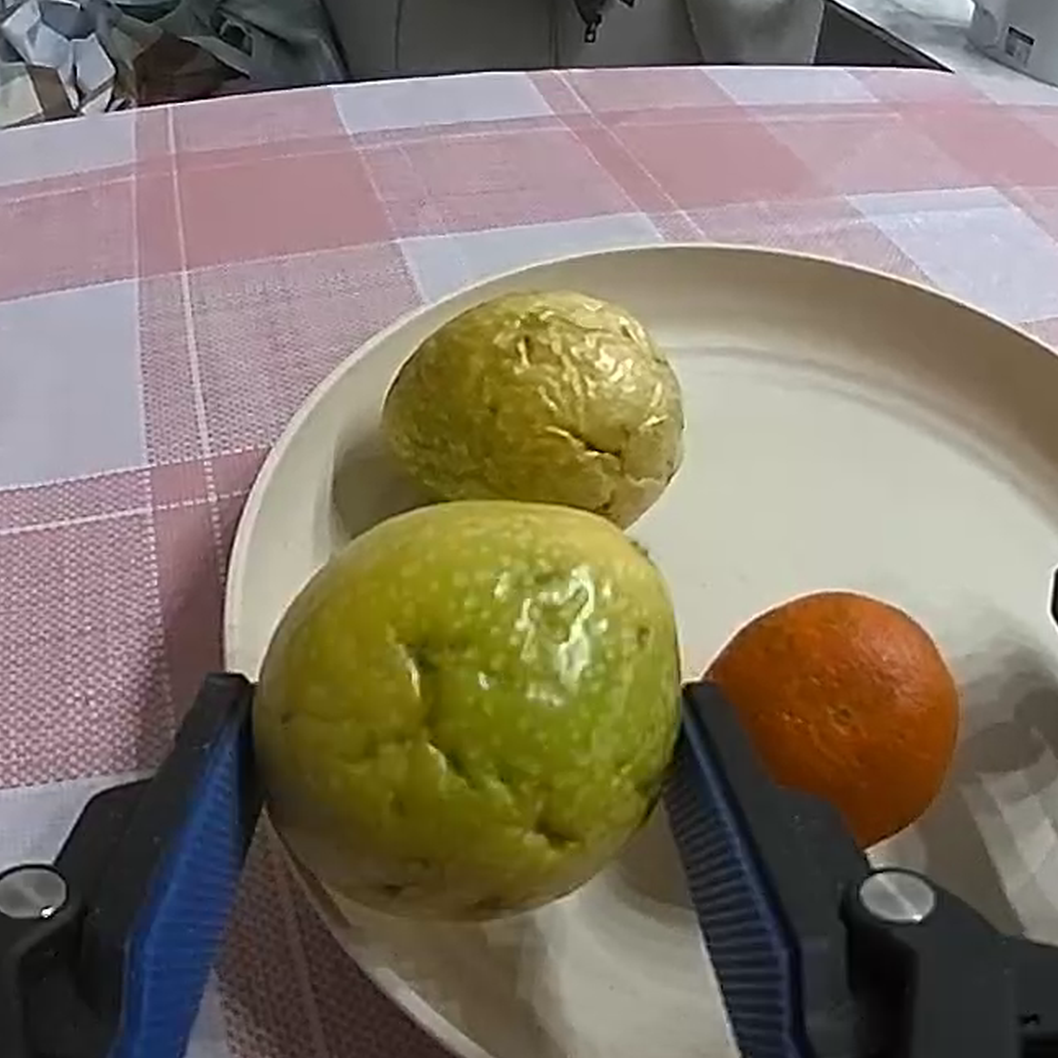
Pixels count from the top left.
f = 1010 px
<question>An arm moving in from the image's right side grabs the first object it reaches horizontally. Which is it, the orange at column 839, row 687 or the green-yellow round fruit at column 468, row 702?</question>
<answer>The orange</answer>
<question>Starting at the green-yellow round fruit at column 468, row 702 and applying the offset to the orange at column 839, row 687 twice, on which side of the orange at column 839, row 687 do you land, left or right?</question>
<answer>Right</answer>
